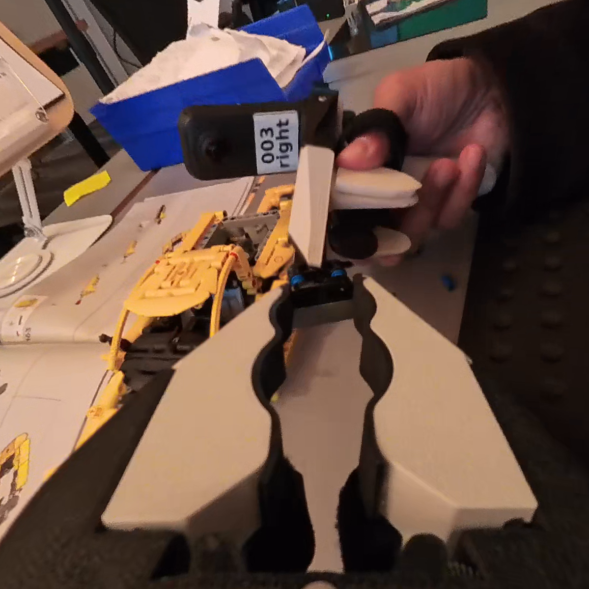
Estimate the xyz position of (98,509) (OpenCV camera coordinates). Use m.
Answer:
(-0.030, 0.034, 0.065)

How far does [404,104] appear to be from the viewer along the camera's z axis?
224 mm

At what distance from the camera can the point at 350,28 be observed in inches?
34.54

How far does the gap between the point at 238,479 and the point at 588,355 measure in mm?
182

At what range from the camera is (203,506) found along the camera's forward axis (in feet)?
0.210

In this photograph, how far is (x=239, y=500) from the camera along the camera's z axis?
66mm

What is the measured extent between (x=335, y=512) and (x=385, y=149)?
181mm

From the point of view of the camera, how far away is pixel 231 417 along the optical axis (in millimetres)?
80

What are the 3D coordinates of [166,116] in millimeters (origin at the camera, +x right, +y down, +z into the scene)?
(-167, -235, 590)

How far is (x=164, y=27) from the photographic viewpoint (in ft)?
4.562

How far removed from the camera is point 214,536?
5.9cm

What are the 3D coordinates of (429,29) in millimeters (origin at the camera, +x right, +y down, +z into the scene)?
(229, -434, 694)

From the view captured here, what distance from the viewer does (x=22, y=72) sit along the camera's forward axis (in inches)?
19.53

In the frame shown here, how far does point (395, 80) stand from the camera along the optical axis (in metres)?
0.229
